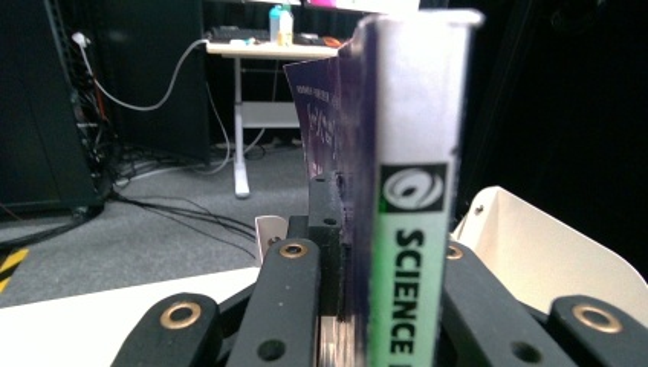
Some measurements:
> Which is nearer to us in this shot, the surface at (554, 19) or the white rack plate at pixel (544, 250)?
the white rack plate at pixel (544, 250)
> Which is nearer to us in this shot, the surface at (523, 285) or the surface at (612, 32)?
the surface at (523, 285)
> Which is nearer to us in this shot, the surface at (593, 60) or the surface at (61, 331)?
the surface at (61, 331)
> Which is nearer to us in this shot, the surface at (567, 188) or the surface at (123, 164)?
the surface at (567, 188)
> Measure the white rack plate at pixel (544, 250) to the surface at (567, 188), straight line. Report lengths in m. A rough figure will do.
approximately 1.19m
